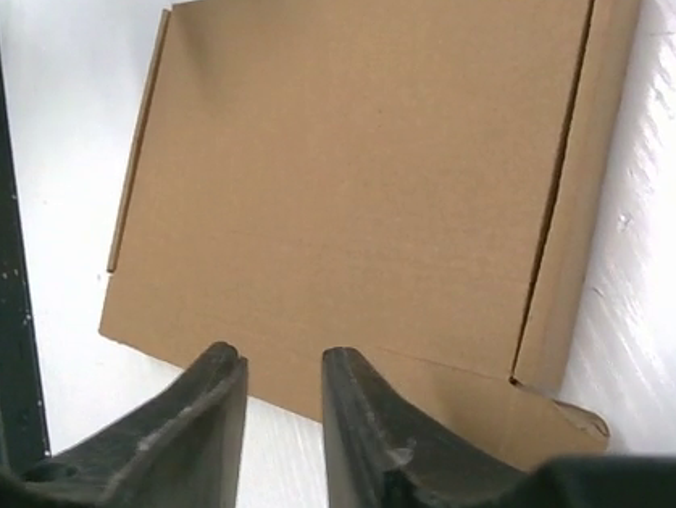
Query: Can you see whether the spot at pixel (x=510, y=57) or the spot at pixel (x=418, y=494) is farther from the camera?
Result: Looks like the spot at pixel (x=510, y=57).
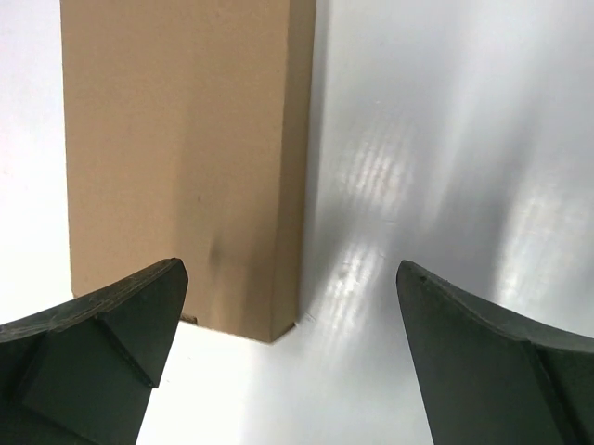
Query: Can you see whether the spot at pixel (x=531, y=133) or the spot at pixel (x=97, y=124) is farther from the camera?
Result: Looks like the spot at pixel (x=97, y=124).
